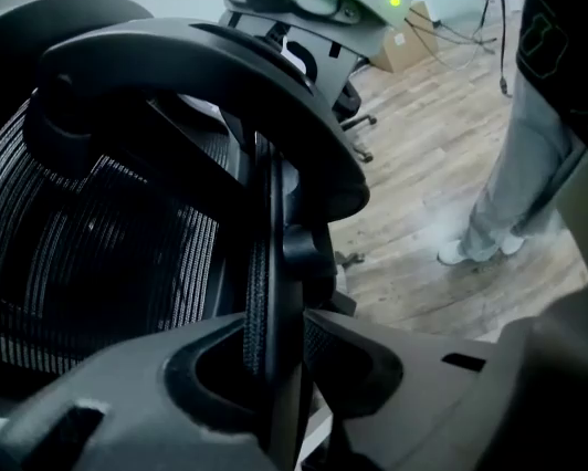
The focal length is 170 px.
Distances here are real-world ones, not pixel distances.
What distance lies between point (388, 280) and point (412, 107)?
1320mm

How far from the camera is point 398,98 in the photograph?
1.072 meters

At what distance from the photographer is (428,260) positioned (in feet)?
2.429

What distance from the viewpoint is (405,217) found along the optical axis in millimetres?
871

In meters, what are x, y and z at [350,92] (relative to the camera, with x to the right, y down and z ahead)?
(0.353, -0.839, 0.780)

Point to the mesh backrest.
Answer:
(91, 246)

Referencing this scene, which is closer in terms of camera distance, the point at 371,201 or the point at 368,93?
the point at 371,201

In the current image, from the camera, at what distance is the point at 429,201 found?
80.4cm

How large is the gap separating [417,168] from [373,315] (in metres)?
0.914

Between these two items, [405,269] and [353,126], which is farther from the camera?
[353,126]

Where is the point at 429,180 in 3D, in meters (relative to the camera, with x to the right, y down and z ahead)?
(0.809, -0.316, 0.826)

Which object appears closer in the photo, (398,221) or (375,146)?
(398,221)

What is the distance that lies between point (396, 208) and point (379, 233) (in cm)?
18.4

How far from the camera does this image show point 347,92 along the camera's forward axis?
2.521 feet

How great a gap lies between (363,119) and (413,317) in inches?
56.97

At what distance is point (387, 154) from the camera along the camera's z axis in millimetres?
1032

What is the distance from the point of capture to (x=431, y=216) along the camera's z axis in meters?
0.781

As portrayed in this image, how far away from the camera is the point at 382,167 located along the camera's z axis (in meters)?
1.029
